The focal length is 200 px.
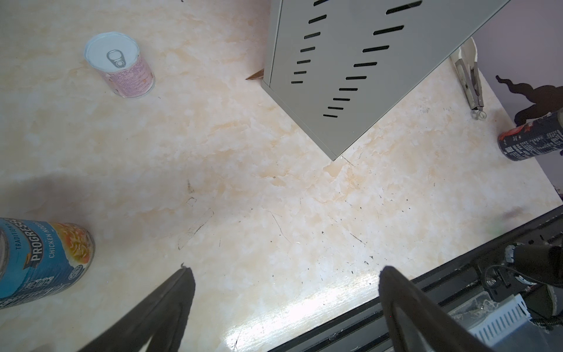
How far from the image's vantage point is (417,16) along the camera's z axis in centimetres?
16.6

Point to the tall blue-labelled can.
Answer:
(45, 259)

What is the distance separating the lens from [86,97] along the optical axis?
340 mm

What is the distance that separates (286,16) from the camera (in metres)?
0.261

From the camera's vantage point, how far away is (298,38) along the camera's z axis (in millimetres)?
271

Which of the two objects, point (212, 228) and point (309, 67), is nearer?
point (309, 67)

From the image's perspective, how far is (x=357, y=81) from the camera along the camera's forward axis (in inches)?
9.69

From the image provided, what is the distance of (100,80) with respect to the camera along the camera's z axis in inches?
13.93

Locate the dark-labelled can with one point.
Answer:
[532, 140]

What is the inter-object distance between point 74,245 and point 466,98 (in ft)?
2.760

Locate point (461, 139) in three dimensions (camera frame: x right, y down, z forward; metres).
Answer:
(0.428, -0.062, 0.475)

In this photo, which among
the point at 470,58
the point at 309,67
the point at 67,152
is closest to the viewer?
the point at 309,67

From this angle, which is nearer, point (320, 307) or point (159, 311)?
point (159, 311)

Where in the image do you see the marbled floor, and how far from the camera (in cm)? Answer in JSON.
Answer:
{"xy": [243, 182], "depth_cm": 34.7}

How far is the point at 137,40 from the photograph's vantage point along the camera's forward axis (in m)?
0.392

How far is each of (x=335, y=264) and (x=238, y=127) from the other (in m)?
0.288

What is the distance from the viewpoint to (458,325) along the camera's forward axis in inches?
2.33

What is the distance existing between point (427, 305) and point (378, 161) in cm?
38.0

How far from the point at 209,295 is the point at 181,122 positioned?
274 mm

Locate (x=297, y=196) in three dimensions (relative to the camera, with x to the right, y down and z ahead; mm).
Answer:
(23, 50, 357)
